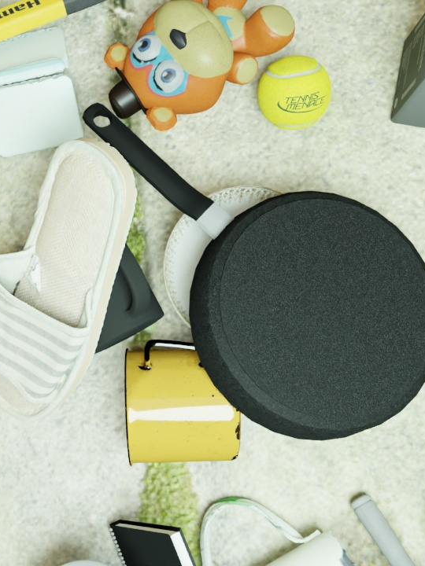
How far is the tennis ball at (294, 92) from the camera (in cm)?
65.7
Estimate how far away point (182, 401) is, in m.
0.57
